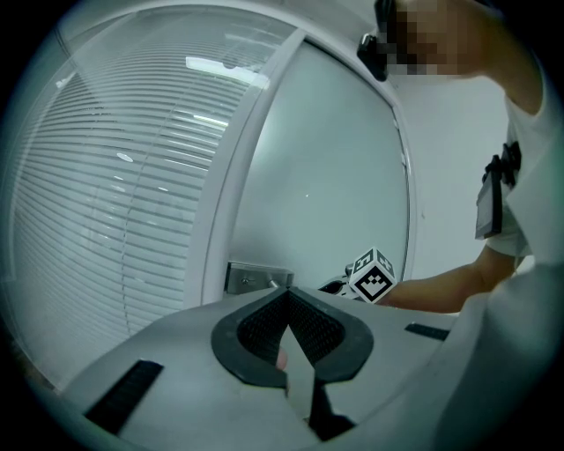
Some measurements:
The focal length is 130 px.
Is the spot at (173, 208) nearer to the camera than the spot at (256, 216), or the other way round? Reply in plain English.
Weighing the spot at (256, 216) against the spot at (173, 208) for camera distance, the nearer is the spot at (173, 208).

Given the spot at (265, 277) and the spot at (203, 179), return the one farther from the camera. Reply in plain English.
In terms of distance to the camera, between the spot at (265, 277) and the spot at (203, 179) the larger belongs to the spot at (265, 277).

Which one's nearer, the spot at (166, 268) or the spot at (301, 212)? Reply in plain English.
Looking at the spot at (166, 268) and the spot at (301, 212), what sits nearer the lens is the spot at (166, 268).

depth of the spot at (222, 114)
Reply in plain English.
The range from the camera to the spot at (222, 114) is 22.7 cm.

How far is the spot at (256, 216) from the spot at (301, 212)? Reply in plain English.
The segment joining the spot at (256, 216) and the spot at (301, 212) has a length of 12.3 cm.

